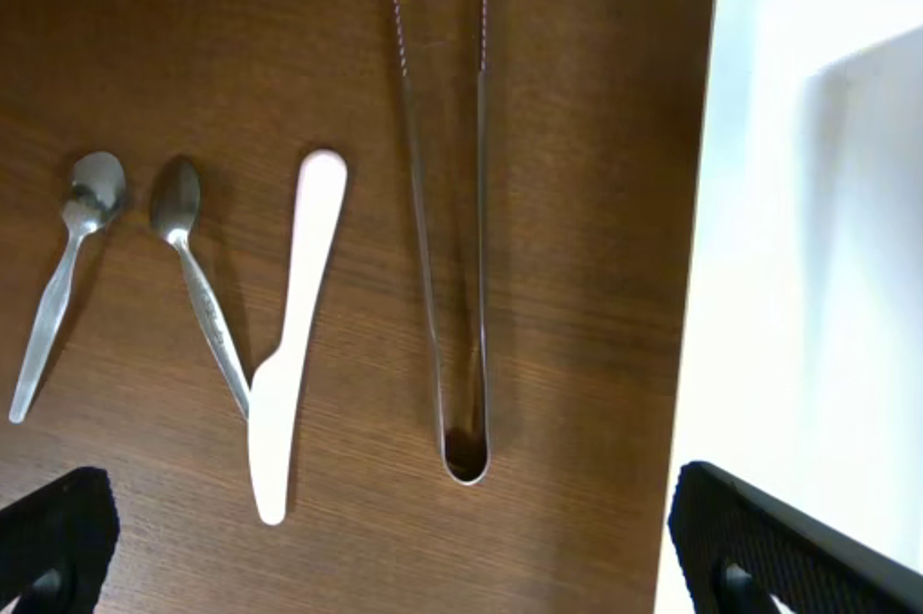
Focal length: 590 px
The white knife: how far in front of the fingers, along the direction the hand points? around 15.9 cm
How far to the side of the end effector does the white knife lie? 5.6 cm to the left
